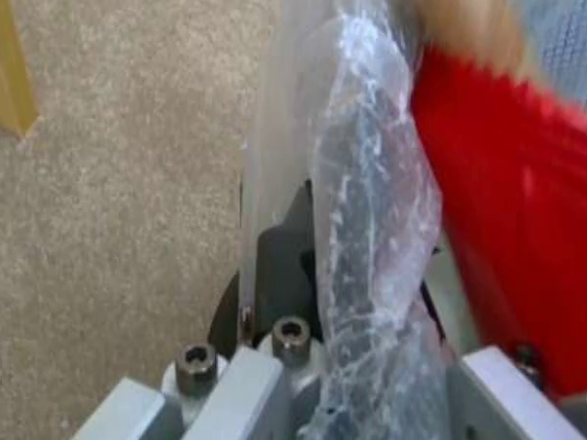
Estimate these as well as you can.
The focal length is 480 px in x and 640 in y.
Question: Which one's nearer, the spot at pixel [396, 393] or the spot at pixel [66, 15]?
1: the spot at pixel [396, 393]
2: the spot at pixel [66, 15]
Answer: 1

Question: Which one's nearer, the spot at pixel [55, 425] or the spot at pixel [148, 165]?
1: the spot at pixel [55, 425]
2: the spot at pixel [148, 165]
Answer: 1

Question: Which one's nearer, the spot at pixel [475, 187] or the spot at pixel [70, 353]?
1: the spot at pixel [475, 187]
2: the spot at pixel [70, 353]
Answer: 1

